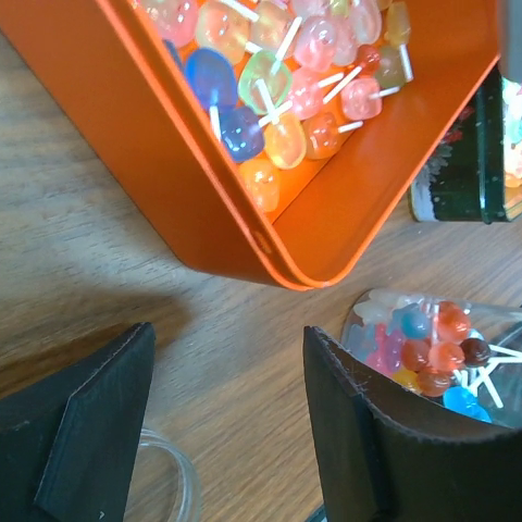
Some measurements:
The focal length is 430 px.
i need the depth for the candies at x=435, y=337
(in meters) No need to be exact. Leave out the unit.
0.21

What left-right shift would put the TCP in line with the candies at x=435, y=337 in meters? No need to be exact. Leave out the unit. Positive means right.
+0.10

